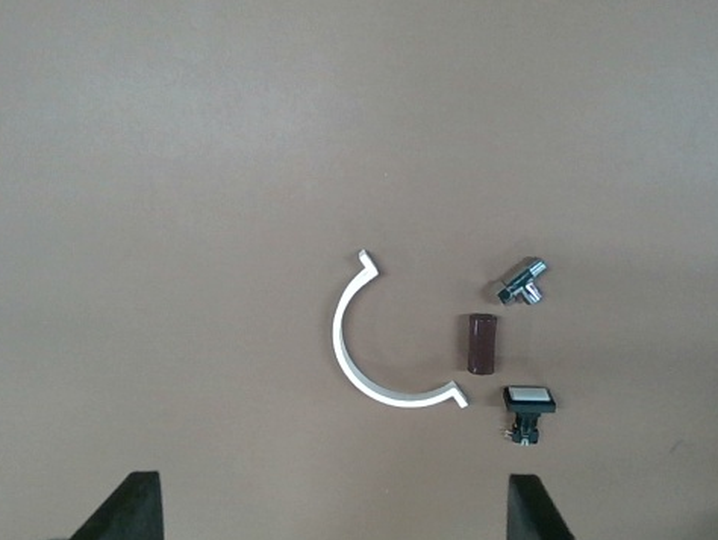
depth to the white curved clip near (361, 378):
641 mm
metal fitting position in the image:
(523, 279)
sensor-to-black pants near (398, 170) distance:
no black pants visible
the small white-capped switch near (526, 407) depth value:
615 mm
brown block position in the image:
(483, 343)
